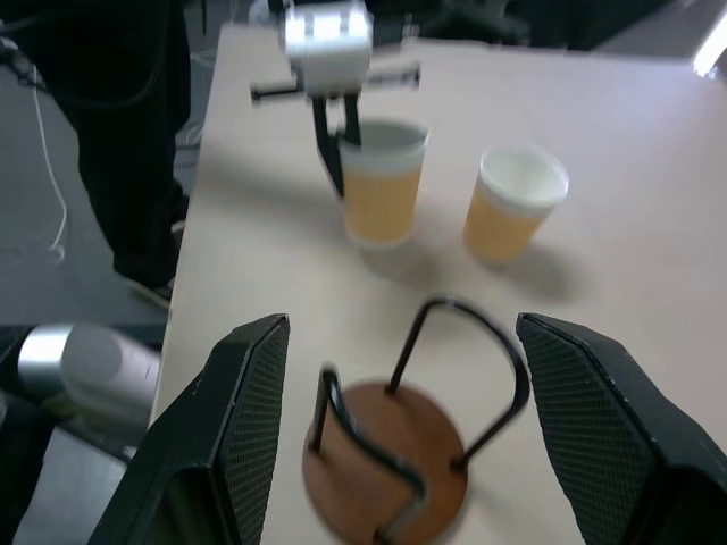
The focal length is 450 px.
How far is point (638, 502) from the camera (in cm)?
6.1
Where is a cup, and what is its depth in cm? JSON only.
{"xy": [520, 184], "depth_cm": 37.3}
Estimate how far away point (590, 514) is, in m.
0.073
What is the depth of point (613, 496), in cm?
6.6
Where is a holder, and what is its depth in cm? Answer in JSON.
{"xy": [400, 442], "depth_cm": 27.9}
